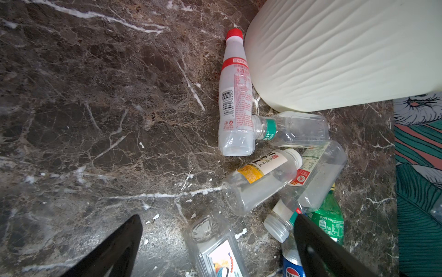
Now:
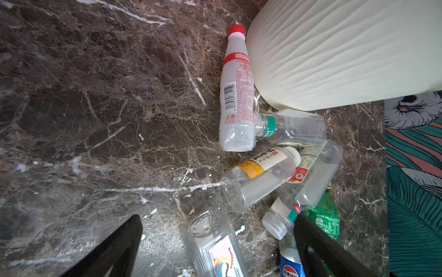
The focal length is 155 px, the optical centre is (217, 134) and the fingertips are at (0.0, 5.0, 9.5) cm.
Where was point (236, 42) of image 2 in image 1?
[234, 46]
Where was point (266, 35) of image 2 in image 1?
[264, 37]
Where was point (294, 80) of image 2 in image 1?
[294, 83]
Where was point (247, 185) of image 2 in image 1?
[247, 190]
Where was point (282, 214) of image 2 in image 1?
[283, 217]
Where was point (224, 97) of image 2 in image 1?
[222, 103]
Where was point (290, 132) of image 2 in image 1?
[290, 135]
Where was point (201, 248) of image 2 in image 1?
[201, 253]
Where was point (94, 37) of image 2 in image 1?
[93, 50]
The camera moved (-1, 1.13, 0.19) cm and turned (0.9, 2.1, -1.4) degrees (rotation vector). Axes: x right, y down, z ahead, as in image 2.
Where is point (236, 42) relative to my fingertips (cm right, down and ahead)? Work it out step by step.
Same point in image 1: (234, 46)
Lens distortion: small
With the camera's turn undone = (234, 46) rotated by (-0.9, -2.1, 1.4) degrees = (230, 50)
Parallax in y = 50 - 42 = 8 px, too small to triangulate
Depth by eye ≈ 26.3 cm
Right of the camera ≈ 3.3 cm
Down from the camera ≈ -14.6 cm
Offset = (right, down, depth) - fingertips = (3.3, -14.6, 26.3) - (0.0, 5.0, 9.5) = (3.3, -19.6, 16.8) cm
If I closed now, would that point be between the fingertips? no
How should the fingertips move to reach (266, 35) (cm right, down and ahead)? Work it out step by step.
Same point in image 1: (264, 37)
Lens distortion: small
With the camera's turn undone = (264, 37) rotated by (-0.9, -2.1, 1.4) degrees = (260, 42)
Parallax in y = 42 - 35 = 7 px, too small to triangulate
Depth by eye ≈ 25.4 cm
Right of the camera ≈ 8.1 cm
Down from the camera ≈ -15.2 cm
Offset = (right, down, depth) - fingertips = (8.1, -15.2, 25.4) - (0.0, 5.0, 9.5) = (8.1, -20.2, 15.9) cm
If I closed now, would that point be between the fingertips? no
